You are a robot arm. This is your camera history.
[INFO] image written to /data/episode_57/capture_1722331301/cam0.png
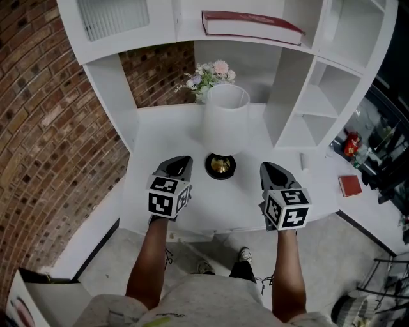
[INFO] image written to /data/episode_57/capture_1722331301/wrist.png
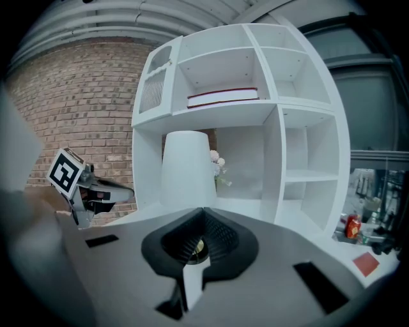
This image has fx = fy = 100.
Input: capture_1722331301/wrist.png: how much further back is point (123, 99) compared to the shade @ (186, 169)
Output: Approximately 37.8 cm
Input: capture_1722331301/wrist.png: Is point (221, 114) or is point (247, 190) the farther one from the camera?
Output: Point (247, 190)
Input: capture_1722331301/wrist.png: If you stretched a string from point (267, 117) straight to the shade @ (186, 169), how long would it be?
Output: Approximately 40.9 cm
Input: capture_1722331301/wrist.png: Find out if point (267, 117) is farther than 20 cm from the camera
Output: Yes
